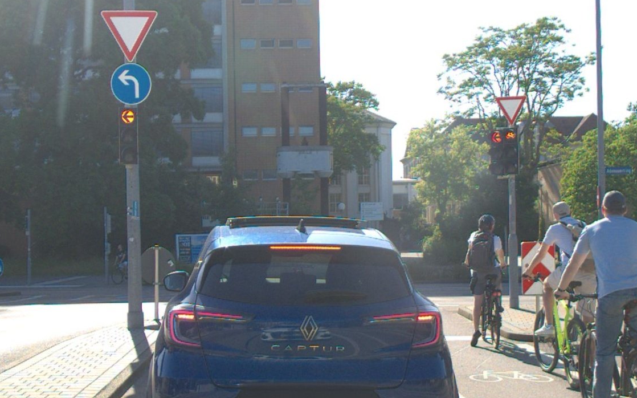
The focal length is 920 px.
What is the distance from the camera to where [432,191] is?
7906 centimetres

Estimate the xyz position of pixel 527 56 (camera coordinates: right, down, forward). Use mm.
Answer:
(14765, -9559, 65562)

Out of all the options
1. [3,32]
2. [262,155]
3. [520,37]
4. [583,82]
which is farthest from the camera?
[262,155]

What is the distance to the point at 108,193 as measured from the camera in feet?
206

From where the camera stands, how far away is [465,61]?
235 ft

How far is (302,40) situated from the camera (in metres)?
80.4

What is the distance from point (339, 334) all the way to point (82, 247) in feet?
176

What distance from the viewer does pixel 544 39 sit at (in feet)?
219

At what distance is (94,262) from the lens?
5453cm

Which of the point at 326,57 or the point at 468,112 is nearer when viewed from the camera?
the point at 468,112

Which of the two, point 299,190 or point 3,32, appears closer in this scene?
point 3,32

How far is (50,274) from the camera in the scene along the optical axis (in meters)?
50.2

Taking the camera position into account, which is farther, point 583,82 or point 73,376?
point 583,82

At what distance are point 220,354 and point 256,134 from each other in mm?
75331

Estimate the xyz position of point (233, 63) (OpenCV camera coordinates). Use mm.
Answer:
(-7353, -11198, 79778)

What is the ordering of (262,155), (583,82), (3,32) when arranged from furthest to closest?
(262,155), (583,82), (3,32)

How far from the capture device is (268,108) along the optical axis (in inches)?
3142

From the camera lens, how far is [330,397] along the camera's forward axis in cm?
486

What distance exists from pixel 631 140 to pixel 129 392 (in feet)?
138

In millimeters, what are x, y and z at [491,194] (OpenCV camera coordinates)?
(7405, -178, 39540)

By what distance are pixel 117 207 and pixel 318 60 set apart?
106 ft

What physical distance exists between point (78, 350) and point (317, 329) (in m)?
6.78

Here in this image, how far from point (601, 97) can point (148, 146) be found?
32813 mm
